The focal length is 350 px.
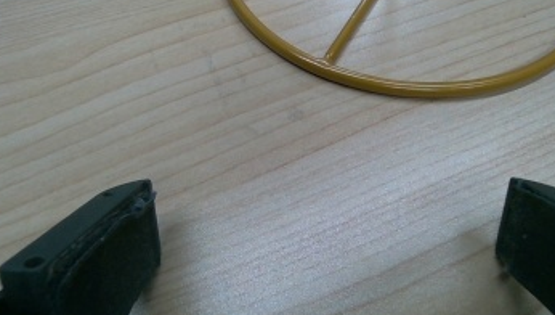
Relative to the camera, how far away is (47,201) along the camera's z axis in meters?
0.143

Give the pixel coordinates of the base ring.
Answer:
(432, 87)

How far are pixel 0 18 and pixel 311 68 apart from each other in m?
0.173

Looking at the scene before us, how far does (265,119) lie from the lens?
0.514 ft

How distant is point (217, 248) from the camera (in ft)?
0.427

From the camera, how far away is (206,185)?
5.62 inches

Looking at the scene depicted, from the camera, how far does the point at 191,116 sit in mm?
159

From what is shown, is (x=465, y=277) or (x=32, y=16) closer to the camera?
(x=465, y=277)

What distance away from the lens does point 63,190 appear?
0.145m

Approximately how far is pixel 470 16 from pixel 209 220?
16.6cm

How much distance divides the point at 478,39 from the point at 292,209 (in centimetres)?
12.9

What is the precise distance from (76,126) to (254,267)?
10.4 cm

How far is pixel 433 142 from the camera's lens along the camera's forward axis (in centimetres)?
14.7

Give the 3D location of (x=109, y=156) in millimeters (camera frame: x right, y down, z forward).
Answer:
(-72, 0, 151)

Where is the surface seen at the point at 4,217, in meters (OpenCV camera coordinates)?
(-0.109, 0.024, 0.141)

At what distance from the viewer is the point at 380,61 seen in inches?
6.61

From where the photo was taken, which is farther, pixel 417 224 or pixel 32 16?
pixel 32 16

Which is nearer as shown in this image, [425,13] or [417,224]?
[417,224]
